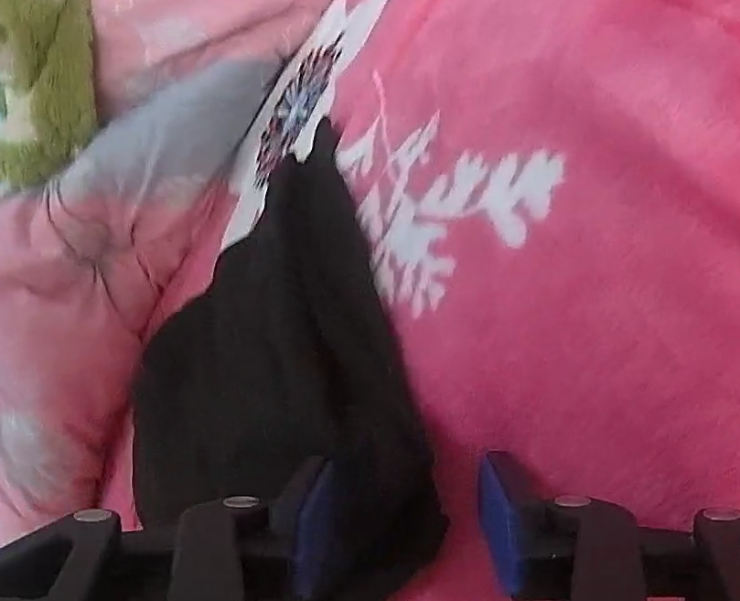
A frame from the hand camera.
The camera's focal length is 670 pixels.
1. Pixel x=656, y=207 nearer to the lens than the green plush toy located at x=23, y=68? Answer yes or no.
Yes.
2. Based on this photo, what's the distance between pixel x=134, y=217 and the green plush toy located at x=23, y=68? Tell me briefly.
About 17.3 centimetres.
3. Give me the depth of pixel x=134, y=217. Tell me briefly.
59.3 centimetres or so.
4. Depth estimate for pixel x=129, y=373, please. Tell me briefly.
Its depth is about 66.2 centimetres.
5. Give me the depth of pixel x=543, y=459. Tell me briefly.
Depth: 14.1 centimetres.
